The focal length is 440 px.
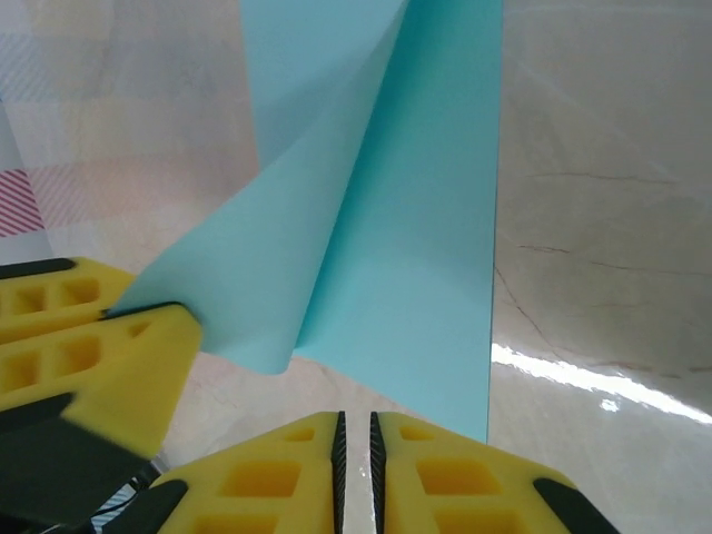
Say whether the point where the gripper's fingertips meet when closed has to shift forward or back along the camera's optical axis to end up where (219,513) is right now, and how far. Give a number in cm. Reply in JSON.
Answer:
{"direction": "back", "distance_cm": 3.6}

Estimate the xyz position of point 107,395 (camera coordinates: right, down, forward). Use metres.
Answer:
(-0.058, 0.030, 0.104)

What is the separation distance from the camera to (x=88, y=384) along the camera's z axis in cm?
10.2

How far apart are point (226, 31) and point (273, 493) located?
0.16 meters

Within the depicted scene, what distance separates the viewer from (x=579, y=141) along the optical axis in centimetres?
8.8

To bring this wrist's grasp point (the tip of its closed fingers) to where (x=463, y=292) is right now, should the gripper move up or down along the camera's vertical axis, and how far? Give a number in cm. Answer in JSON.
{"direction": "up", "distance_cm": 2.9}

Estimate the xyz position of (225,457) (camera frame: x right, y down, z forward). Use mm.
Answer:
(-20, 30, 70)

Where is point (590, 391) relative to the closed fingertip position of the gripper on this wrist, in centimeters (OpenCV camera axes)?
(5.4, -0.7, 0.8)

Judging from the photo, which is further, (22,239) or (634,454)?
(22,239)

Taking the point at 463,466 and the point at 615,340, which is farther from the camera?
the point at 615,340

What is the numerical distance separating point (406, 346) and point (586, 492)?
0.06 meters

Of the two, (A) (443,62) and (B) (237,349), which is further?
(B) (237,349)

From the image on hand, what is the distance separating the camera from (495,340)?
116 millimetres

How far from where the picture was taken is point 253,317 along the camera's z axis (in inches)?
5.55

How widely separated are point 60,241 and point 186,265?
52.0 centimetres

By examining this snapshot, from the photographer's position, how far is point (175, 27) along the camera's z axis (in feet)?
0.62

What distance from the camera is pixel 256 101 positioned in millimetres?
161

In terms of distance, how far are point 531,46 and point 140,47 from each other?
0.665 ft

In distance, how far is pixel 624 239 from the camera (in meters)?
0.09

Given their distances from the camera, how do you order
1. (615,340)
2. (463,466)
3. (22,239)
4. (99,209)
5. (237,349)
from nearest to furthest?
(463,466)
(615,340)
(237,349)
(99,209)
(22,239)

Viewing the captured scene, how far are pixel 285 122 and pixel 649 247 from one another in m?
0.12

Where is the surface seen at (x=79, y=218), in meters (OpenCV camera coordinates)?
(-0.265, -0.049, 0.424)

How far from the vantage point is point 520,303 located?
0.11 m

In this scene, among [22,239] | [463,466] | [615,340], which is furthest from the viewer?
[22,239]

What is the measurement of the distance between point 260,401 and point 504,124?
7.57 inches

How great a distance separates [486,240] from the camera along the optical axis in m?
0.11

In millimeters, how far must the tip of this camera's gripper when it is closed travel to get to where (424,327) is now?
49
